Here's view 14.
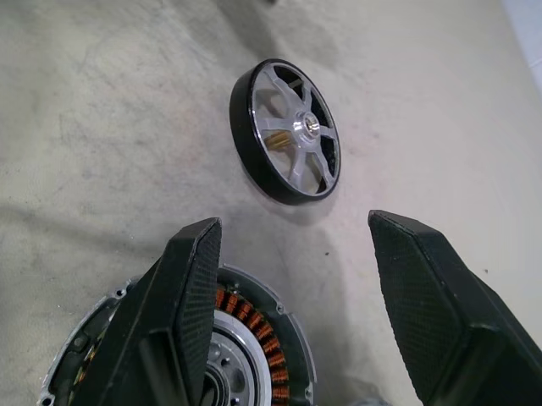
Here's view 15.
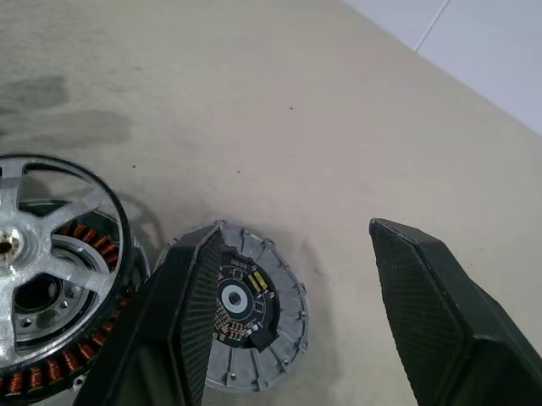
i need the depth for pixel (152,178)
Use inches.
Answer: 9 inches
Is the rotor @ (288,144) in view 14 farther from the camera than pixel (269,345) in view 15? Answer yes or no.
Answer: Yes
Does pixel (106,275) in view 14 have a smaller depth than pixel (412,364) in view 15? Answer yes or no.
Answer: No
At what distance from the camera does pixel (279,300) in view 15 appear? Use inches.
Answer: 7 inches
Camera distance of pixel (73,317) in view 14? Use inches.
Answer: 5 inches
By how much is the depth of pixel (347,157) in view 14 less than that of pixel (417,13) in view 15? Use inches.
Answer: 12 inches
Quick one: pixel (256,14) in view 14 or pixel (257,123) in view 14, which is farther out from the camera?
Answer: Pixel (256,14) in view 14
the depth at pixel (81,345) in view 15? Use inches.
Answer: 5 inches
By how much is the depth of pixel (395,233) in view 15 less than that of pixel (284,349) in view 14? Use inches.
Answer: 2 inches
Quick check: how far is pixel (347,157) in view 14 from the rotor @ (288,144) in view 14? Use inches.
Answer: 2 inches
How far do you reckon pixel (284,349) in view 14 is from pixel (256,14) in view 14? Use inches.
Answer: 9 inches
